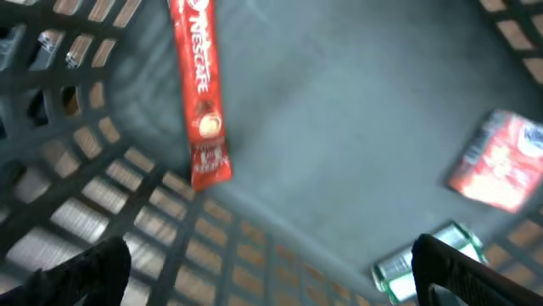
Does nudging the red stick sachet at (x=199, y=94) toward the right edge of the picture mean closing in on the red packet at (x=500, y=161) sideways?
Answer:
yes
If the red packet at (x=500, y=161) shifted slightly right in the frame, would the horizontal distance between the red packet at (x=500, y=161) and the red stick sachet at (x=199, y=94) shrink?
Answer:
no
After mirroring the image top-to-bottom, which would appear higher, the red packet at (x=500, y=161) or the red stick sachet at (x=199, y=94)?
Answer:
the red packet
